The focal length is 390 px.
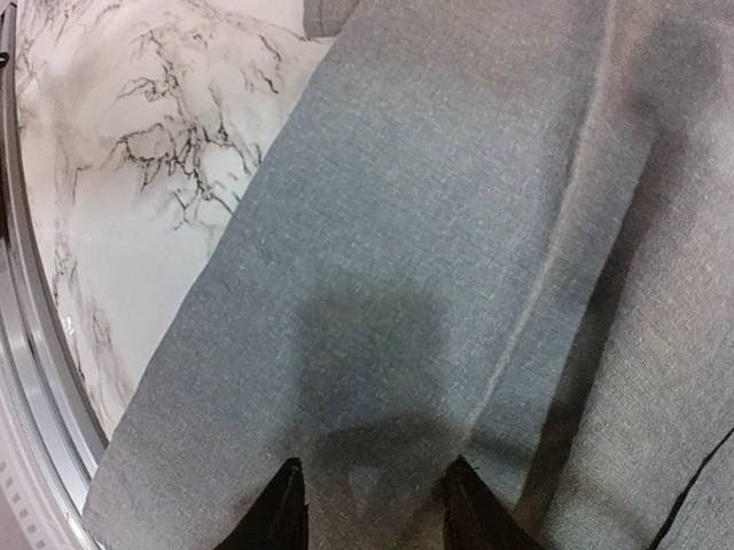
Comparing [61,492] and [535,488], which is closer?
[535,488]

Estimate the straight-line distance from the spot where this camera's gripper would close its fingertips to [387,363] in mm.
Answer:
31

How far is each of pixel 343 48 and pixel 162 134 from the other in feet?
0.24

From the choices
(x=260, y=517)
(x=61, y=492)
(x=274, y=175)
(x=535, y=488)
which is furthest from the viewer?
(x=61, y=492)

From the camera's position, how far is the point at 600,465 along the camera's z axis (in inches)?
2.79

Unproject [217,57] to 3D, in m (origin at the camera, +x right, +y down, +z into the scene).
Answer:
(-0.056, -0.080, 0.124)

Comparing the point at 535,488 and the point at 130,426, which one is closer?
the point at 535,488

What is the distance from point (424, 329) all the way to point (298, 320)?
0.03 metres

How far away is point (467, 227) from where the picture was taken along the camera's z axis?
3.68 inches

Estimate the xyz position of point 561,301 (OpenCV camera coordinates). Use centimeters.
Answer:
(4.7, 0.7, 8.8)

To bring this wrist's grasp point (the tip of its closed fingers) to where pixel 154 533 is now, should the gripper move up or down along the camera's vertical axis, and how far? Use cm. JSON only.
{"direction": "down", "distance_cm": 4.0}

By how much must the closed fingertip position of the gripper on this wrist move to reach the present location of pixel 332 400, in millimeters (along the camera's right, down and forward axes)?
(-11, -20, 2)

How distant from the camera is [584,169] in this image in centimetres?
8.8

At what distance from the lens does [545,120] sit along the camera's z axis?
0.302 feet

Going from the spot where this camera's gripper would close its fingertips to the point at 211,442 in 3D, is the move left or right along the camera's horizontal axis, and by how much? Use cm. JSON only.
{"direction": "left", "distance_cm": 4.8}

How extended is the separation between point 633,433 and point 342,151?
0.332 ft

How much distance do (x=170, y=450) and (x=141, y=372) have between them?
2.7 centimetres

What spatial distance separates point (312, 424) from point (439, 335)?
4.1 cm

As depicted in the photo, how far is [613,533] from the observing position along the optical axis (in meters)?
0.07

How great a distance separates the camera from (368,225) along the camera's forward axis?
0.10m

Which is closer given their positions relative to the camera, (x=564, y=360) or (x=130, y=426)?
(x=564, y=360)

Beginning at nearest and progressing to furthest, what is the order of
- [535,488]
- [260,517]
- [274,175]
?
[260,517]
[535,488]
[274,175]

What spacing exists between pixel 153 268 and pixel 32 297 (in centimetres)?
11.2

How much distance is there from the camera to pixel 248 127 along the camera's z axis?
11.6 centimetres

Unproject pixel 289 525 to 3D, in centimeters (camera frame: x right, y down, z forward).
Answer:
(-1.7, 5.3, 7.0)

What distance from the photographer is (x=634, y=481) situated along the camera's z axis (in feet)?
0.22

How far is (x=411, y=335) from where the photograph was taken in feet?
0.30
